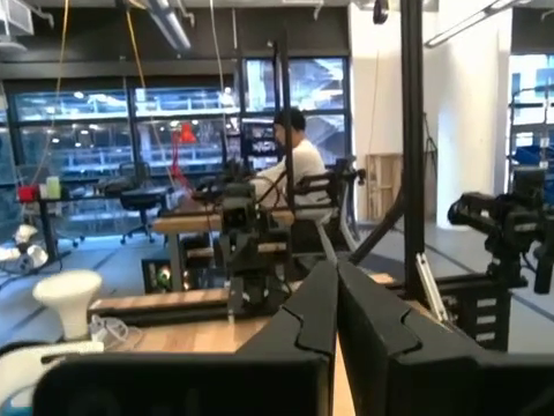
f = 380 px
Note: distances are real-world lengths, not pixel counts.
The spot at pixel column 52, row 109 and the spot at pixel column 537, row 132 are 5.6 m apart.
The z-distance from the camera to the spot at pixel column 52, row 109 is 4.4 m.
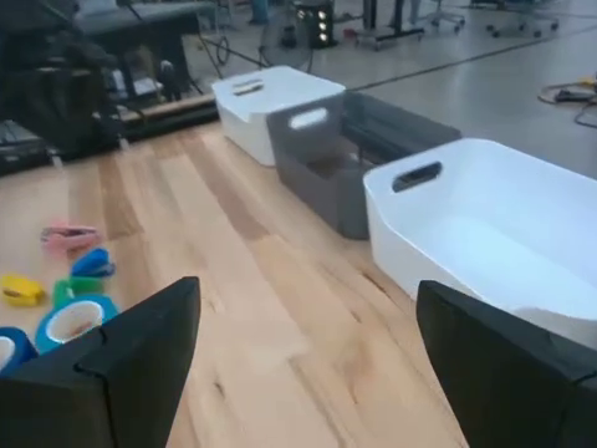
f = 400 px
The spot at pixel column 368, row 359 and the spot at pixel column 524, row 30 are 5.3 m apart.
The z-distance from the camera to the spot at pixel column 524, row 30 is 4.5 m.
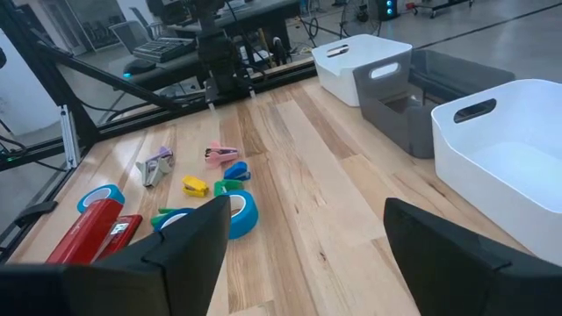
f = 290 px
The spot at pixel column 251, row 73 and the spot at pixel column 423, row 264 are 0.8 m apart.
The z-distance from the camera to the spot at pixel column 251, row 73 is 0.8 m.
